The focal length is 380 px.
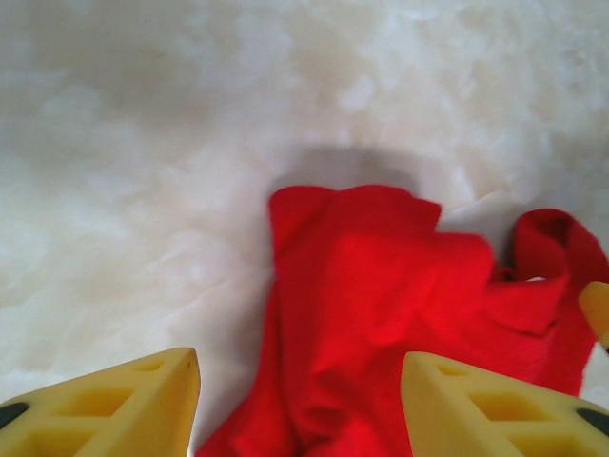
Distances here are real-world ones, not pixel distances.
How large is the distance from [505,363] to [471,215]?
3.56 inches

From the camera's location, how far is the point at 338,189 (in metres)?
0.198

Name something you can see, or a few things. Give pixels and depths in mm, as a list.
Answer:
- red cloth (381, 295): 156 mm

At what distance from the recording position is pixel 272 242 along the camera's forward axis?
0.185m

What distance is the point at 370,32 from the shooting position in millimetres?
203

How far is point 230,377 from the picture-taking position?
0.588ft

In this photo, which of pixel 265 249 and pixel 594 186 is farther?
pixel 594 186

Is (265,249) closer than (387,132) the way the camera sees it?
Yes

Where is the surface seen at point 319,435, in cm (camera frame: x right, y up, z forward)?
(0.9, -8.4, 15.4)

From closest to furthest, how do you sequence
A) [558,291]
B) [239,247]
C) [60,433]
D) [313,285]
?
[60,433]
[313,285]
[239,247]
[558,291]

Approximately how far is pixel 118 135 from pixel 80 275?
0.197ft

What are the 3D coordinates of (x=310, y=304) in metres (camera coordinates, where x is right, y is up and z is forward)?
(0.005, -0.030, 0.156)

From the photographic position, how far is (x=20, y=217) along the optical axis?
0.144 metres

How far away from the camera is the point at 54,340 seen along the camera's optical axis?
15.0 centimetres

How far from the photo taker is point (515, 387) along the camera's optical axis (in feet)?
0.236

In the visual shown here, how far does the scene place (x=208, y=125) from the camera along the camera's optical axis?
0.171m

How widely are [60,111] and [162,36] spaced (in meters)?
0.053

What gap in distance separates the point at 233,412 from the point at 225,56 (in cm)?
16.6
